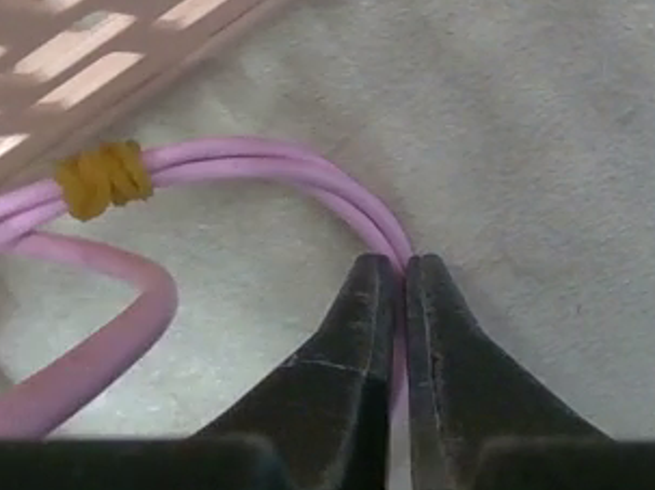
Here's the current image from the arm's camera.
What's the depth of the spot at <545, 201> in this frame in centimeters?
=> 14.8
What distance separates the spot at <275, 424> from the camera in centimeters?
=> 8.4
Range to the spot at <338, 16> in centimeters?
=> 14.8
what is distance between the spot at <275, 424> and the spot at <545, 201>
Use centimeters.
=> 7.9
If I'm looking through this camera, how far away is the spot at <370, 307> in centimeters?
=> 11.7
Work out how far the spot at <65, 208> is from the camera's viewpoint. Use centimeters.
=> 15.2
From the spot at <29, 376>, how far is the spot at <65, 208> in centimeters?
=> 3.3
